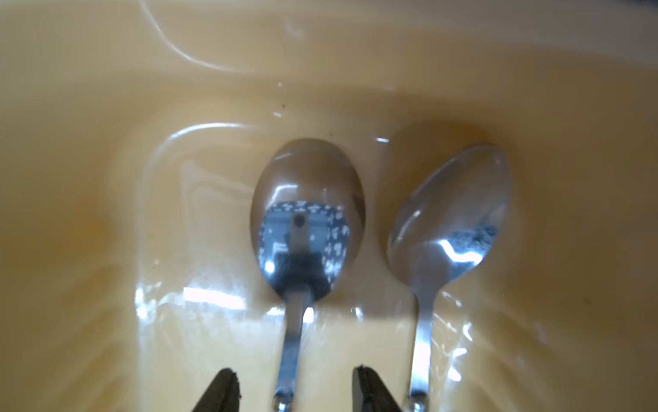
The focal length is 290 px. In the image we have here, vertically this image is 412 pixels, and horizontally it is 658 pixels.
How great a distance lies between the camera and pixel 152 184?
3.73 inches

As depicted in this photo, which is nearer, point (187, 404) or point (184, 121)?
point (184, 121)

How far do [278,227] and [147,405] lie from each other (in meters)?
0.099

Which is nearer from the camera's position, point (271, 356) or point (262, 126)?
point (262, 126)

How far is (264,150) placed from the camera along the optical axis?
9.6cm

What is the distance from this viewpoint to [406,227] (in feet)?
0.343

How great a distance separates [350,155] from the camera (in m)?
0.101

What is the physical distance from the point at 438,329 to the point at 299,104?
3.88 inches

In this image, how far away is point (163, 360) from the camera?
0.112 m

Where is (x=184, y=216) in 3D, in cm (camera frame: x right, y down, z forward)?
(-5.2, 0.3, 9.9)

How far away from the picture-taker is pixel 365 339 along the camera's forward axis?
0.392ft

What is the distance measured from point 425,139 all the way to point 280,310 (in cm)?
7.8

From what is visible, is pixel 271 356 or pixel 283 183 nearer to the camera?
pixel 283 183

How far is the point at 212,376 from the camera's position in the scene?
11.6cm

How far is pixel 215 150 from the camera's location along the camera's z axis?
9.4 cm

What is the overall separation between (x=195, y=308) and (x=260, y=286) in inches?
1.08

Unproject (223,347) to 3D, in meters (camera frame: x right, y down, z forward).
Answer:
(-0.043, 0.054, 0.113)
